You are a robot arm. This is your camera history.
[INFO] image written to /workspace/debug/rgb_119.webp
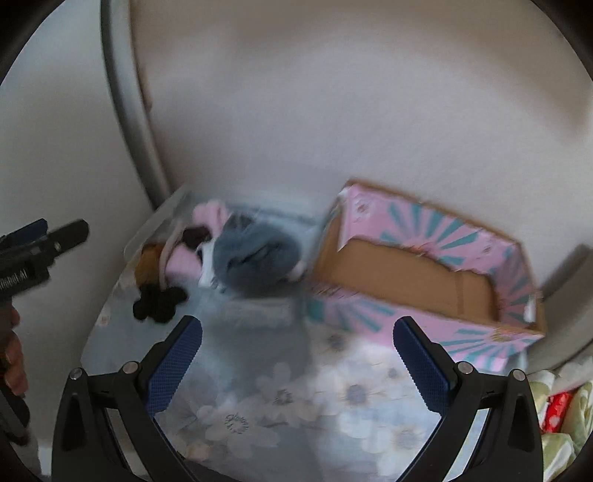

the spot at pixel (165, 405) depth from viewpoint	0.061 metres.
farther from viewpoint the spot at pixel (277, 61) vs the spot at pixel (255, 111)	The spot at pixel (255, 111).
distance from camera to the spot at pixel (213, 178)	0.389 metres.
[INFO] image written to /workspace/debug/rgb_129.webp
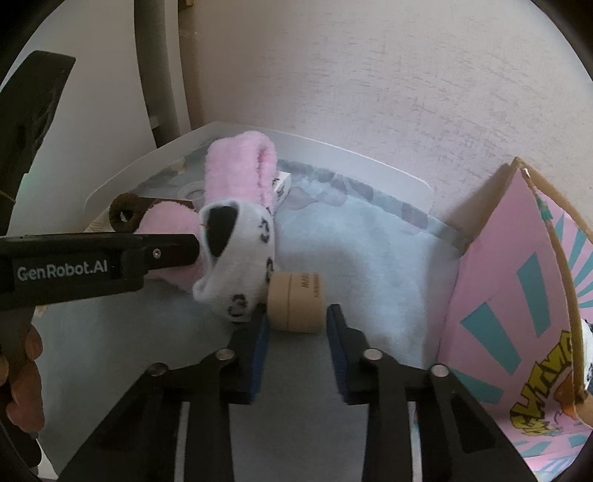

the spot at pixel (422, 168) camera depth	0.160 metres.
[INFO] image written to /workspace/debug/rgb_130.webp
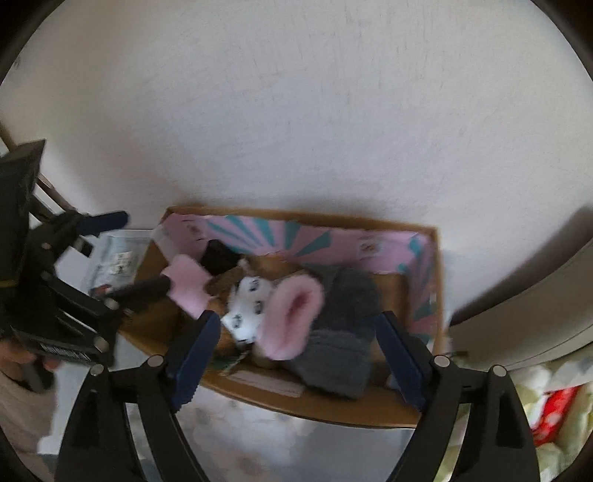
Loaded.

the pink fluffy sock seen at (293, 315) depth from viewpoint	0.199 metres.
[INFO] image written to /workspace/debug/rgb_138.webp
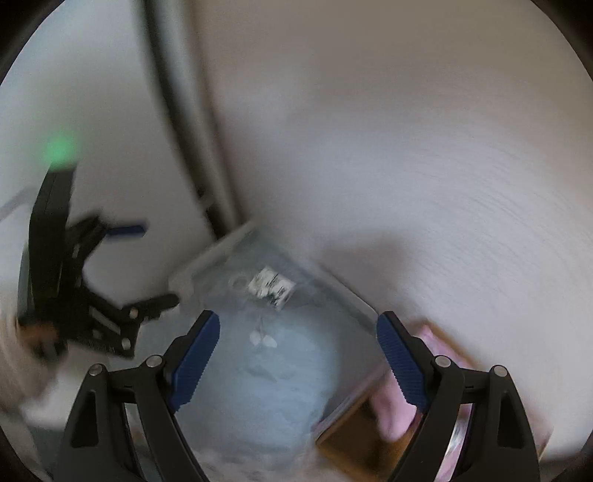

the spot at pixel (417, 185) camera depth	0.148 metres.
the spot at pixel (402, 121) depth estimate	0.126 metres.
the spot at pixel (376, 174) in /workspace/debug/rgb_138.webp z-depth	0.173 metres.
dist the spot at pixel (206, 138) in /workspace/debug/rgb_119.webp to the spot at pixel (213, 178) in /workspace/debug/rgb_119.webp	0.083 metres.
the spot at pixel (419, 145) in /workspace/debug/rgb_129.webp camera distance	0.148 metres.
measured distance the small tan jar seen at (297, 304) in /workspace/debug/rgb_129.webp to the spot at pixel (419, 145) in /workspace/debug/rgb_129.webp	0.149 metres.
